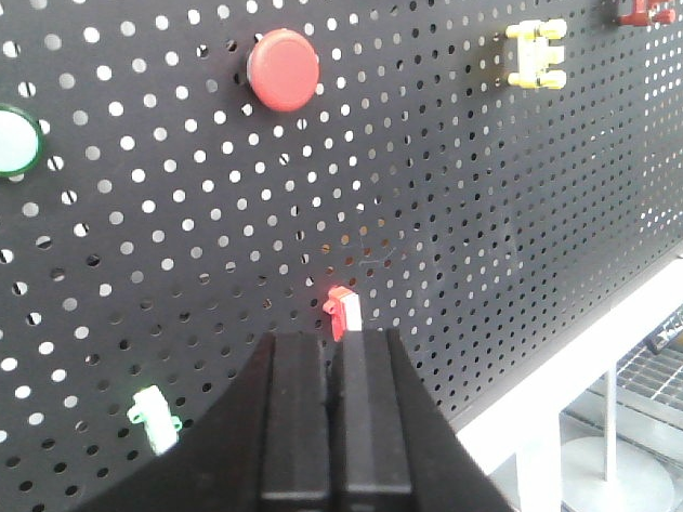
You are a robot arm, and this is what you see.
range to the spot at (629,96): 50 centimeters
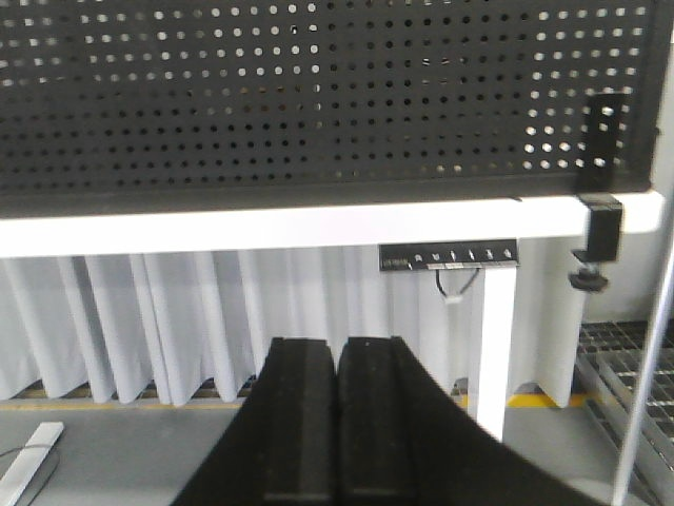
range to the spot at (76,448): 136 centimeters
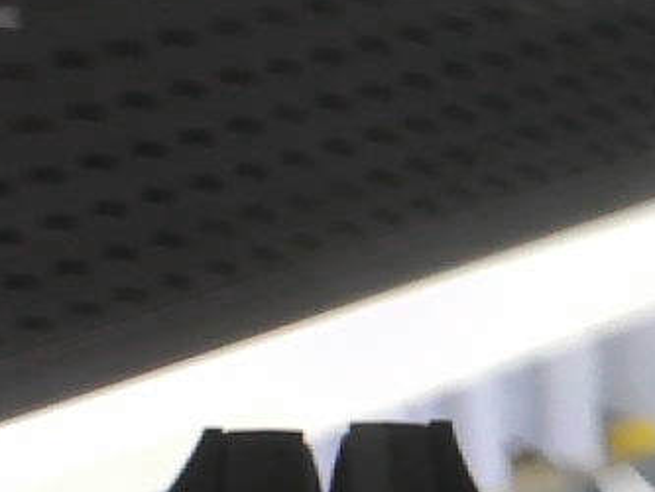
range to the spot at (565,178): 38 centimeters
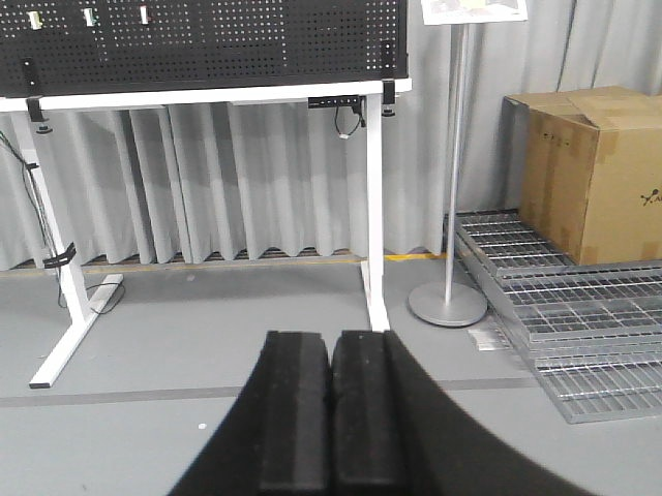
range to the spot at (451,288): 184 centimeters
